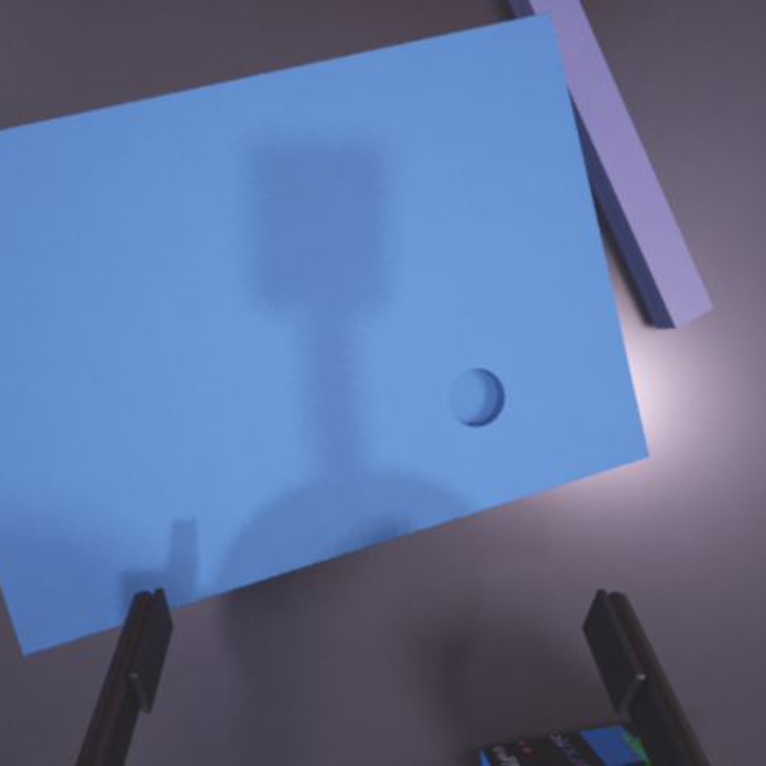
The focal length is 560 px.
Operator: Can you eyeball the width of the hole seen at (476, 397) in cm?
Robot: 1.8
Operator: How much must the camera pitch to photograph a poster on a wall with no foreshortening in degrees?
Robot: 77
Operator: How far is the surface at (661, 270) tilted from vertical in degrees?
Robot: 89
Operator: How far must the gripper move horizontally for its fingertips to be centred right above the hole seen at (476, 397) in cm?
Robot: 5.8
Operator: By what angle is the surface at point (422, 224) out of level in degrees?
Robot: 0
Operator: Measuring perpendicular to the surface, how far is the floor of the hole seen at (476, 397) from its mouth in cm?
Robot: 0.6
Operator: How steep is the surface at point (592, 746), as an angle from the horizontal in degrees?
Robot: 90
